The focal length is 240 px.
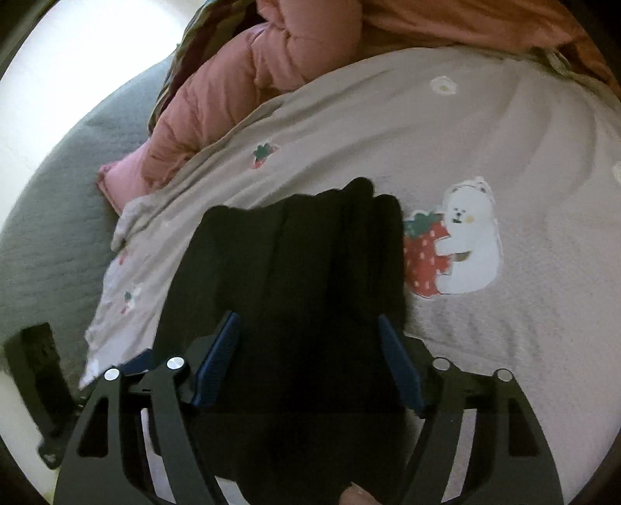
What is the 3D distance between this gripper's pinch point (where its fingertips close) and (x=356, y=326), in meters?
0.026

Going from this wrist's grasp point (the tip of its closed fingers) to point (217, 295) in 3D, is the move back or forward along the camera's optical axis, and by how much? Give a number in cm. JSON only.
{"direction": "forward", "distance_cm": 2.3}

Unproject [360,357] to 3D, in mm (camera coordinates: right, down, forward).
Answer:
(28, 54, 115)

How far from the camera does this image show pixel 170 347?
150 millimetres

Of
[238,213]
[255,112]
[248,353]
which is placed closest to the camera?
[248,353]

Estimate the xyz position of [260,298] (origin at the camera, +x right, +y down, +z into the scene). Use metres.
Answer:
(-0.028, 0.024, 0.133)

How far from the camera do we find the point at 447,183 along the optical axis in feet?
0.536

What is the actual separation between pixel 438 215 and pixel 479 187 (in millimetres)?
44

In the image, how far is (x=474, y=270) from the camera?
128mm

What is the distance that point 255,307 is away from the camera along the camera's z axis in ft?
0.428

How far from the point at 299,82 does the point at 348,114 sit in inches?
5.10

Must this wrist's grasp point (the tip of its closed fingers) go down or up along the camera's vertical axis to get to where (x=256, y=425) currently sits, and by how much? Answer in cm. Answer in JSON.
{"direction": "down", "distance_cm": 4.9}

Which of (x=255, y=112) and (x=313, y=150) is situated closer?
(x=313, y=150)

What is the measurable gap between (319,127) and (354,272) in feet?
0.813

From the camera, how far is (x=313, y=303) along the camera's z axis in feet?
0.425

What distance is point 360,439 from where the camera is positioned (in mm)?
90

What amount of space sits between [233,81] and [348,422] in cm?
51.0

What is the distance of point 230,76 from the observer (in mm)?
340

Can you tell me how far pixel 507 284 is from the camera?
0.110 m

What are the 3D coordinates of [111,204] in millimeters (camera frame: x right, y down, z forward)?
(-775, -203, 682)

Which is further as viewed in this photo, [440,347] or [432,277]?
[432,277]

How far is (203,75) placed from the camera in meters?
0.360

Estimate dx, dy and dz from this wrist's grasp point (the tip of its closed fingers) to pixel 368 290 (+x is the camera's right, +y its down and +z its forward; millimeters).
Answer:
(34, -16, 7)

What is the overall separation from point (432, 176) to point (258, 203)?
0.639 ft

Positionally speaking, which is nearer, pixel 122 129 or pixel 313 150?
pixel 313 150

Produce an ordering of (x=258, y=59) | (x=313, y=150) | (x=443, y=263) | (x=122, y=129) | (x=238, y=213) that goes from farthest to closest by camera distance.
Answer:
(x=122, y=129), (x=258, y=59), (x=313, y=150), (x=238, y=213), (x=443, y=263)

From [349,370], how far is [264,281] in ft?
0.228
